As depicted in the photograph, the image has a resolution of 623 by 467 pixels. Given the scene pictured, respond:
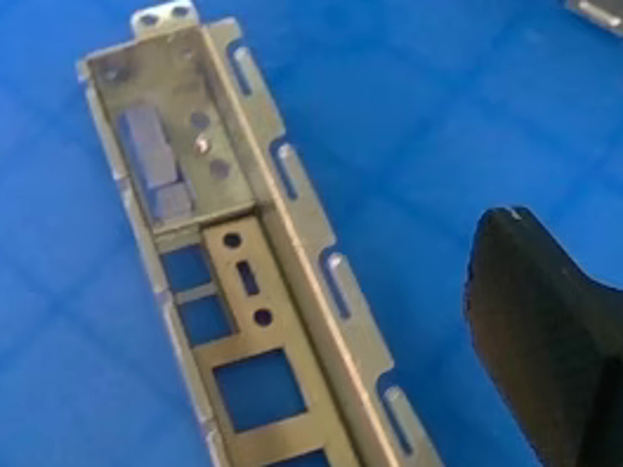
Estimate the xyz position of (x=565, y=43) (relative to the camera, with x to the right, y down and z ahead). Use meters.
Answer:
(0.054, -0.042, 0.242)

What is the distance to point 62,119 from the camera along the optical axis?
0.222m

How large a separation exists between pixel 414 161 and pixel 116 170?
0.209 feet

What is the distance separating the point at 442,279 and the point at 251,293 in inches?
1.49

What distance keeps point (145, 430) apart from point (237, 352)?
0.023m

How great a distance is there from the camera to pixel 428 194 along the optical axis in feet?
0.727

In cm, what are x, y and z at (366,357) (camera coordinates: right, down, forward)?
(0.8, 2.0, 17.8)

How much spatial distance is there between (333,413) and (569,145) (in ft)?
0.261

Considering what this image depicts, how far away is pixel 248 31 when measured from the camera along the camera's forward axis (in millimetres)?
237

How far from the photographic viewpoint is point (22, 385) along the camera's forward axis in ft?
0.634

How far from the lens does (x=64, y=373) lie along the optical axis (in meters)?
0.195

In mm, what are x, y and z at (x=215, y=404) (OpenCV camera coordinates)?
(-18, 32, 192)

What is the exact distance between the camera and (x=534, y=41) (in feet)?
0.793

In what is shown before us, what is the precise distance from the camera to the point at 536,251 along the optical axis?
0.151 meters

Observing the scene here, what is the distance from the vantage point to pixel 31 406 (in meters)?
0.191

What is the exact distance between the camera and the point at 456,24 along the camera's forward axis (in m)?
0.242

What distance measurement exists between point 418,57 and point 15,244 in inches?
3.88
